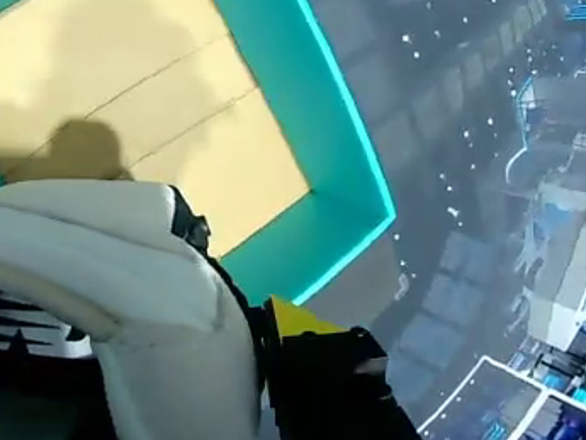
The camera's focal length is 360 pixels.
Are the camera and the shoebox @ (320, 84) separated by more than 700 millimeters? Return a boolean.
false
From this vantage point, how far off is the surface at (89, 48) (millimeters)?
approx. 273 millimeters
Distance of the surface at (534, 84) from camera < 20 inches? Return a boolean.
false
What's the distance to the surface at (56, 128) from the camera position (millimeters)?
approx. 280 millimeters
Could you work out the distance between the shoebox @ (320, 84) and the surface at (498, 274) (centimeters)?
approx. 82.4 centimeters
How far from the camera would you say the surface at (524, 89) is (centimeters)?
approx. 71.8 centimeters
